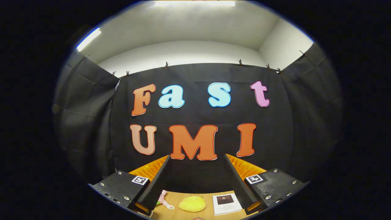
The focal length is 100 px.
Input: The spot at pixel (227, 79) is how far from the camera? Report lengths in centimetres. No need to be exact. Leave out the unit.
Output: 85
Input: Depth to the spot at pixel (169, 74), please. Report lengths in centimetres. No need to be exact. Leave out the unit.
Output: 89
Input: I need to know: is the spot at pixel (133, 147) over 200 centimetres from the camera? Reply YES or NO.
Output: NO
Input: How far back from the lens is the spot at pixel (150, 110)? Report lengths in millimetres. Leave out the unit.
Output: 801
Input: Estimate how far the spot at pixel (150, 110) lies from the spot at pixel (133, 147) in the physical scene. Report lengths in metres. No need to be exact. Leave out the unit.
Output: 0.44
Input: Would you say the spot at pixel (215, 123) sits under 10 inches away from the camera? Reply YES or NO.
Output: NO
